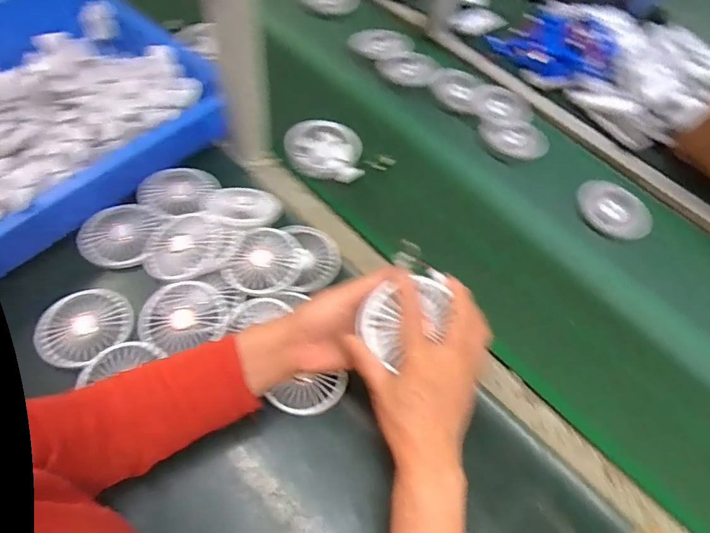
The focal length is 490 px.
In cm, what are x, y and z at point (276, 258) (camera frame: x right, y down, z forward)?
(-9.2, -0.9, 57.2)

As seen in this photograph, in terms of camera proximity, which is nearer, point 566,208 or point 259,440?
point 259,440

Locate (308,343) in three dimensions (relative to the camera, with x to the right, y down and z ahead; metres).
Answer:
(-0.042, 0.070, 0.439)

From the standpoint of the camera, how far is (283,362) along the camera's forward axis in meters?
0.442

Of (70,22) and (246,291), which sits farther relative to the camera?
(70,22)

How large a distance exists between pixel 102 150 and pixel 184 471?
0.368 metres

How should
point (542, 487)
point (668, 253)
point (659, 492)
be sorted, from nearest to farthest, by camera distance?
point (542, 487)
point (659, 492)
point (668, 253)

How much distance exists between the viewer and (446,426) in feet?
1.317

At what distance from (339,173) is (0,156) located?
1.294 feet

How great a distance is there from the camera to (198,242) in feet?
1.838

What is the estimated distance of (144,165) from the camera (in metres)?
0.596

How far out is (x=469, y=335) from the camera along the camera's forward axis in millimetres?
423

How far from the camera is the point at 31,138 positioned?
566 mm

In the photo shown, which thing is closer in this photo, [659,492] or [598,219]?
[659,492]

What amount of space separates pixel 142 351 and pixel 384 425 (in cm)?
27.3

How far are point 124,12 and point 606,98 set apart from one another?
771 mm

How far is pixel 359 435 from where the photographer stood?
1.652 ft

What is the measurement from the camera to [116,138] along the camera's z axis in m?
0.577

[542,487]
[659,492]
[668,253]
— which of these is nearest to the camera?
[542,487]

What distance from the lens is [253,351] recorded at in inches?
17.23

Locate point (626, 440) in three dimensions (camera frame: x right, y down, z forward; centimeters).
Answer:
(31.5, 20.2, 56.7)

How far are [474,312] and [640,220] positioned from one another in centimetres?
41.5

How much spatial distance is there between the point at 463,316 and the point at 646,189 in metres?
0.492
